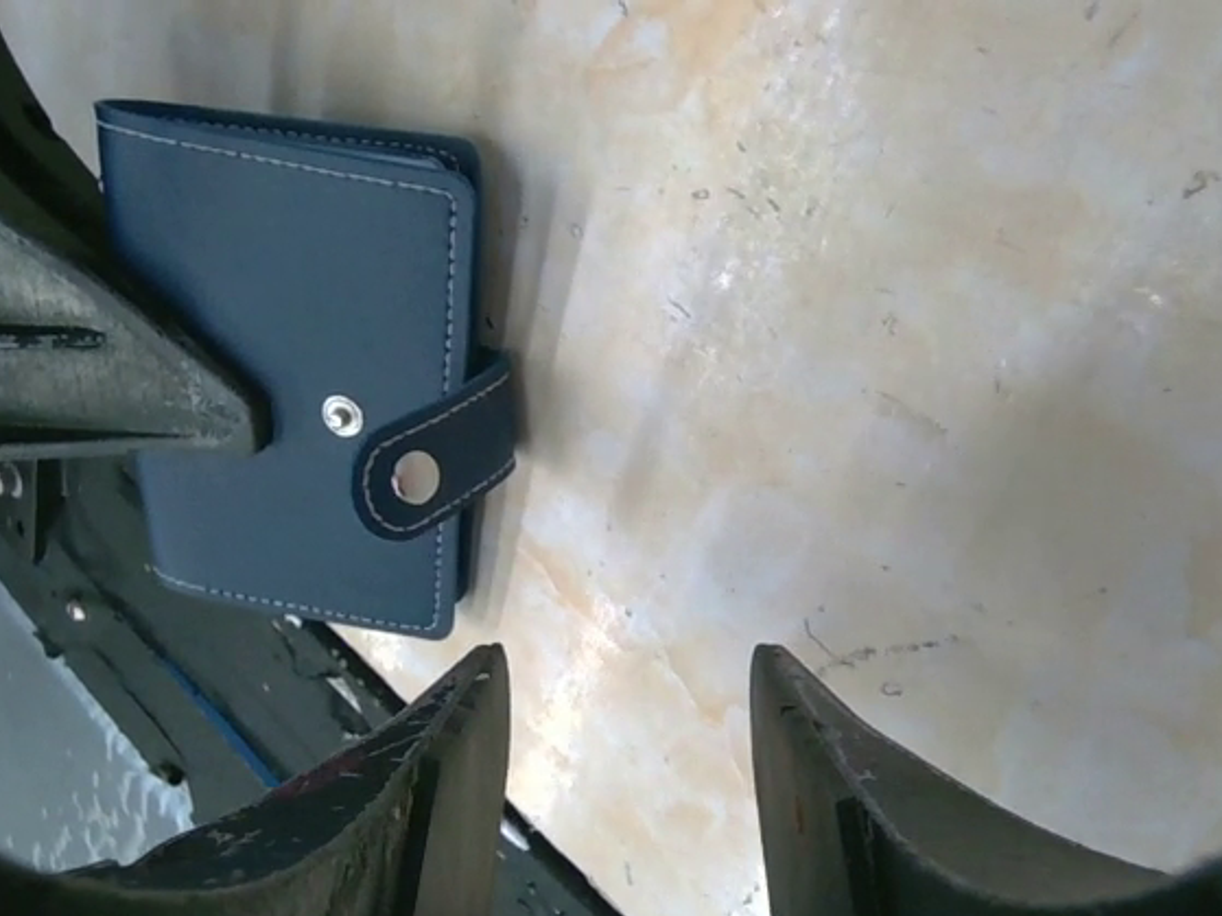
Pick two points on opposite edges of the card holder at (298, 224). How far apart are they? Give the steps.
Physical size ≈ 10.3 cm
Edge pixels: (290, 120), (348, 624)
Apparent size = sqrt((348 - 290)^2 + (624 - 120)^2) = 507 px
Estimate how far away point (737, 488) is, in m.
0.173
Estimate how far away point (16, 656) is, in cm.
40.0
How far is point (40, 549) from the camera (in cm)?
34.8
